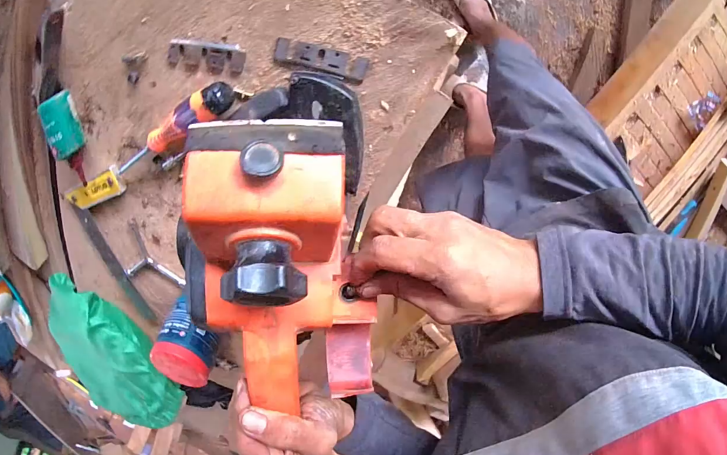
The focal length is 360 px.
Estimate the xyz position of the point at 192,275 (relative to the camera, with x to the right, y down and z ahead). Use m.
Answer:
(-0.103, 0.026, 0.197)

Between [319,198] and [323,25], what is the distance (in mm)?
188

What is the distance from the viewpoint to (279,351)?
0.205 metres

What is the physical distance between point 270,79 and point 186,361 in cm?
36.3

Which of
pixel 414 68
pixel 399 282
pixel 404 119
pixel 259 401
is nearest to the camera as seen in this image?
pixel 259 401

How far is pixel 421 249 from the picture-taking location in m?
0.223

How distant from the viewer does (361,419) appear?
0.299m

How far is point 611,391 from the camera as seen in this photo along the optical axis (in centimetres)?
16.3

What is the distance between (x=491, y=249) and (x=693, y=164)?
0.846 meters

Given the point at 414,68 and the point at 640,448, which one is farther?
the point at 414,68

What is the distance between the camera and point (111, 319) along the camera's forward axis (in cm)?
51.1

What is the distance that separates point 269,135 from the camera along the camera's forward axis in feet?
0.532

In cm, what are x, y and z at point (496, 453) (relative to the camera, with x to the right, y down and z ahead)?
(9.8, 16.8, 21.8)

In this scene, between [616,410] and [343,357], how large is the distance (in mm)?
191

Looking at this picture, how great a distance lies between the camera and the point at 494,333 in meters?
0.306

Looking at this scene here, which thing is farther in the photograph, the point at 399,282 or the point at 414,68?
the point at 414,68

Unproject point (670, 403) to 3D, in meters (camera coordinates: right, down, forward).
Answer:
(0.171, 0.092, 0.127)

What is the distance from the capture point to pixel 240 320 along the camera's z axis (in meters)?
0.202

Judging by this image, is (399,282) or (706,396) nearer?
(706,396)

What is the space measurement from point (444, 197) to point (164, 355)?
55.3cm

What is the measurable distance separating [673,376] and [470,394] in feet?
0.685

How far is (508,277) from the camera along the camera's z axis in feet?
0.731

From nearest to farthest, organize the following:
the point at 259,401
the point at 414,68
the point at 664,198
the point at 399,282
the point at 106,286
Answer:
the point at 259,401, the point at 399,282, the point at 414,68, the point at 106,286, the point at 664,198
